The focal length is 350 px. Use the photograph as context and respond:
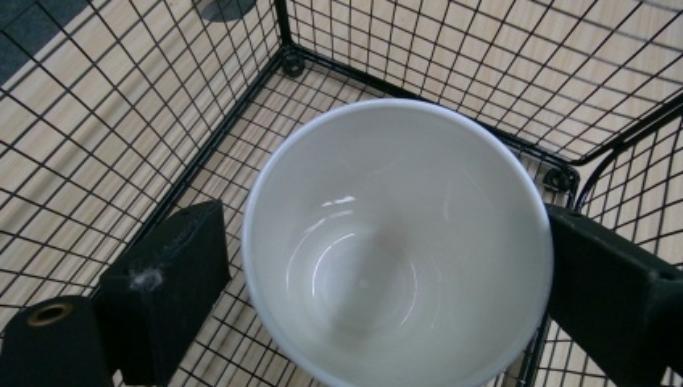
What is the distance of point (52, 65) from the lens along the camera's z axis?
23.5 cm

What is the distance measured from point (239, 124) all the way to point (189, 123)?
0.104 ft

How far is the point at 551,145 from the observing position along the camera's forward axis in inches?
8.59

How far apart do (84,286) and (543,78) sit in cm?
30.3

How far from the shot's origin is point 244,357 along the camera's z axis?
171 millimetres

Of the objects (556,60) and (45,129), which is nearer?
(45,129)

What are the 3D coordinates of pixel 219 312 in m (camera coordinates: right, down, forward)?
(-0.062, 0.061, 0.179)

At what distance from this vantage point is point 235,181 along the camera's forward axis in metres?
0.204

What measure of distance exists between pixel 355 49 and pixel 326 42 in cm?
2.1

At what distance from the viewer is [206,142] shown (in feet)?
0.679

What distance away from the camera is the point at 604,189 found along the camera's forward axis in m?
0.208

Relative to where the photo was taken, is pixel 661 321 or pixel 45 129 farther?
pixel 45 129

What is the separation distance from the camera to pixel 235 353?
0.172 m

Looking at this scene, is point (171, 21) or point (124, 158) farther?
point (171, 21)

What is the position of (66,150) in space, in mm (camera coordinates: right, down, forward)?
(-167, -26, 210)

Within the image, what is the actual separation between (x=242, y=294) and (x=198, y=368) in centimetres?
3.9

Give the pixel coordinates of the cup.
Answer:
(398,242)

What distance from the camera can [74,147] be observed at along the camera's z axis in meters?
0.211
